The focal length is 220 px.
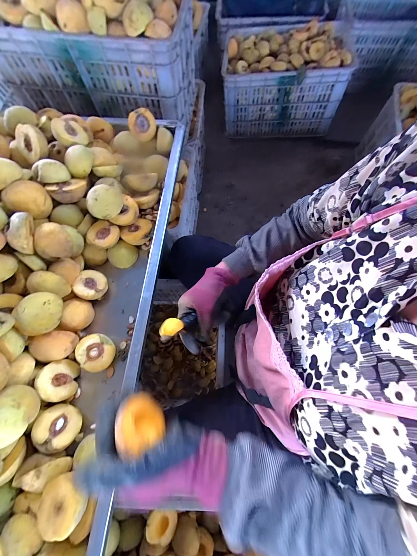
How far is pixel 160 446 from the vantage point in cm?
23.8

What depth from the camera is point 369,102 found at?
1.13 metres

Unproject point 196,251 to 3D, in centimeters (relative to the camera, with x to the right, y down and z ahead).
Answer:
(-3.4, -7.3, 60.2)

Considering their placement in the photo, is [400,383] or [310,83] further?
[310,83]

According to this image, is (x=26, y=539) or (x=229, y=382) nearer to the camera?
(x=26, y=539)

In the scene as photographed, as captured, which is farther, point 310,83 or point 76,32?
point 310,83

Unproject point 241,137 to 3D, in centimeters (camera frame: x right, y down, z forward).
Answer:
(17.7, -74.9, 116.0)

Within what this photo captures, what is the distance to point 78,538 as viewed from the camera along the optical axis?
30.9cm

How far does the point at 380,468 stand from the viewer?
176mm

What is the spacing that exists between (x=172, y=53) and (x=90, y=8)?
17.7 centimetres

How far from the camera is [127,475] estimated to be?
0.697ft

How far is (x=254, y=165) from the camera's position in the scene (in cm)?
110.1

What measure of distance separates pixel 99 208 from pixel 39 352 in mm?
280

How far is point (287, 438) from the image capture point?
34.8cm

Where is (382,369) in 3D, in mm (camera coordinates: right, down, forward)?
(137, 72, 171)

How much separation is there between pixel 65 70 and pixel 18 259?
0.53 metres

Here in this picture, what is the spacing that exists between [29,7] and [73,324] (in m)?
0.69

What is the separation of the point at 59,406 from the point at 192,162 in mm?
776

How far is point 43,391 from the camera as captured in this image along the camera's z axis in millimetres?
355

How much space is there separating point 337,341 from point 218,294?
0.19 meters

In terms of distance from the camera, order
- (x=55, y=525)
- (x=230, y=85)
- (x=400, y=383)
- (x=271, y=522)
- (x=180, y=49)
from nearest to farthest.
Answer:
(x=400, y=383), (x=271, y=522), (x=55, y=525), (x=180, y=49), (x=230, y=85)

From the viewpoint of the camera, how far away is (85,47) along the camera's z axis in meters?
0.50

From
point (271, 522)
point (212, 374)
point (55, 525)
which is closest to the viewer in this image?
point (271, 522)
